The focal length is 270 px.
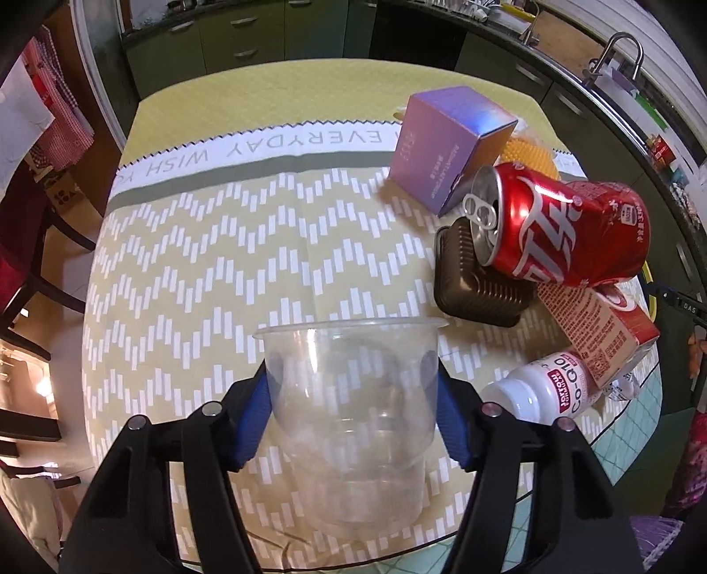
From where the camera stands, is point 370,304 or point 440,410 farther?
point 370,304

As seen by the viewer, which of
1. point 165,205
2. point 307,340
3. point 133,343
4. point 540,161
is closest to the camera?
point 307,340

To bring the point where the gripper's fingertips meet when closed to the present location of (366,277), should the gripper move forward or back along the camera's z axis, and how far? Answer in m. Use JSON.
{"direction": "forward", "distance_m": 0.034}

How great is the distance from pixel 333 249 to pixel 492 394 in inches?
4.96

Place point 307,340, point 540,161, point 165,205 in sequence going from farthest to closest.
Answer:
point 540,161 > point 165,205 > point 307,340

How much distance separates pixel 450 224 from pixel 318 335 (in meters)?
0.15

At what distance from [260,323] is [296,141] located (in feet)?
0.53

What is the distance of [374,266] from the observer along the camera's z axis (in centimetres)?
16.8

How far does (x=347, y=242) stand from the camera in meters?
0.17

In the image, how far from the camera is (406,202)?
0.629 ft

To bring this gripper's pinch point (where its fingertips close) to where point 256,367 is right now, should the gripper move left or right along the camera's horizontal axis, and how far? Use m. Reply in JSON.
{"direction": "left", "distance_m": 0.050}

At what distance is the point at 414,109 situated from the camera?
140mm

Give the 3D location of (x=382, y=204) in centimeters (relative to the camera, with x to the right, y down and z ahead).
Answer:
(2.3, -6.1, 18.8)

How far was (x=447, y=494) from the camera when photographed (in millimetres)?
115

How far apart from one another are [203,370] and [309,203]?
0.424 feet

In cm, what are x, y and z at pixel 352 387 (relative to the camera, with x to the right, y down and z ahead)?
(0.1, 3.1, 8.2)

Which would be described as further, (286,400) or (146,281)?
(146,281)

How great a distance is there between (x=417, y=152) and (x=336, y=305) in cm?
11.4

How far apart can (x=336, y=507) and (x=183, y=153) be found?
0.29 meters

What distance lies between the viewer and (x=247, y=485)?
0.359 feet

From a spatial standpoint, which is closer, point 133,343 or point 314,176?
point 133,343

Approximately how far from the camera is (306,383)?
3.32 inches

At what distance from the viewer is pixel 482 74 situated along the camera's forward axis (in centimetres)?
69.1

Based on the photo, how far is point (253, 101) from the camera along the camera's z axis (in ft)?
0.75

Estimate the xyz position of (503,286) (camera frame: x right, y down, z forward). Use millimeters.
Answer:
(89, -2, 141)

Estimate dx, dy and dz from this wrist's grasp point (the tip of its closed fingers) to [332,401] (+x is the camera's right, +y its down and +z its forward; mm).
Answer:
(-5, 1, -49)

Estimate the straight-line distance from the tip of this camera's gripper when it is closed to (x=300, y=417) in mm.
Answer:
50
